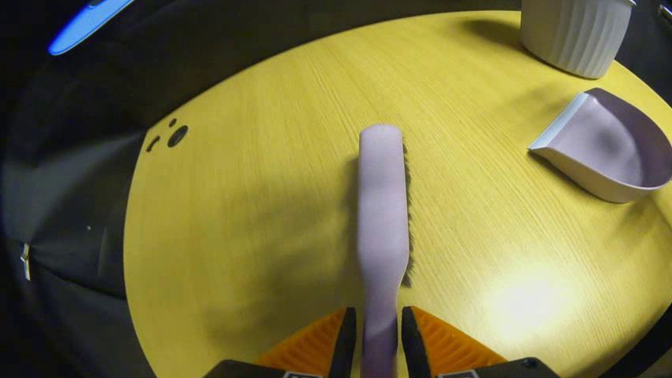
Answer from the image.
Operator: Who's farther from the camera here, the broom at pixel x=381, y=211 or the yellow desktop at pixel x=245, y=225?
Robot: yellow desktop
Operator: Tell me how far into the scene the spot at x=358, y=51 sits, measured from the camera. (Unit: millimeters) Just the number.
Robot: 355
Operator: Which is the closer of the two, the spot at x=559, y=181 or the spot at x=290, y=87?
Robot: spot at x=559, y=181
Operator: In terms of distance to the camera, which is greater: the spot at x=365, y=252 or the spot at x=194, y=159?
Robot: spot at x=194, y=159
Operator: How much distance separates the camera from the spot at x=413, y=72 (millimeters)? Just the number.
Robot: 295
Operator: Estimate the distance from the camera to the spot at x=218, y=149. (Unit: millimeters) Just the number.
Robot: 315
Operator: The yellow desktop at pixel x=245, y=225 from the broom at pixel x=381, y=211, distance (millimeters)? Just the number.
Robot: 152
